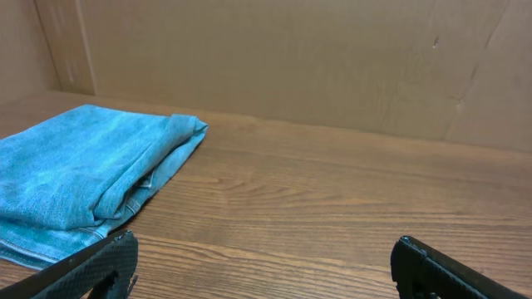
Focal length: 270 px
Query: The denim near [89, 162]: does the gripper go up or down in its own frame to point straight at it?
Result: Shift down.
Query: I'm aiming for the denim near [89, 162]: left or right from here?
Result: It's left for the denim near [89, 162].
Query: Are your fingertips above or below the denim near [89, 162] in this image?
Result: In the image, the fingertips are below the denim near [89, 162].
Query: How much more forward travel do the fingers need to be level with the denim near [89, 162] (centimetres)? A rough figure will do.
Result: 23 centimetres or so.
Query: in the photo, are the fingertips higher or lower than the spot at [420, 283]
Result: In the photo, the fingertips appear higher than the spot at [420, 283].
